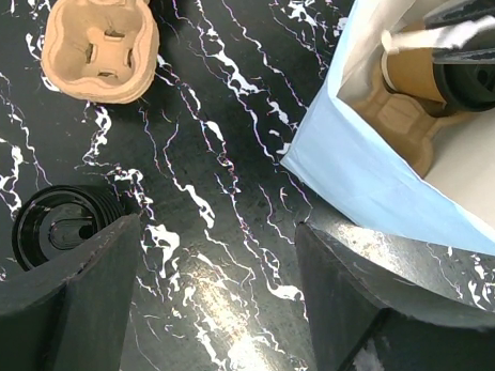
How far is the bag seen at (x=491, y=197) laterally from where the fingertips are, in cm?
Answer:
About 16.0 centimeters to the right, I think.
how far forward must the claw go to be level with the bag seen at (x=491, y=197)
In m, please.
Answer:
0.068 meters from the fingertips.
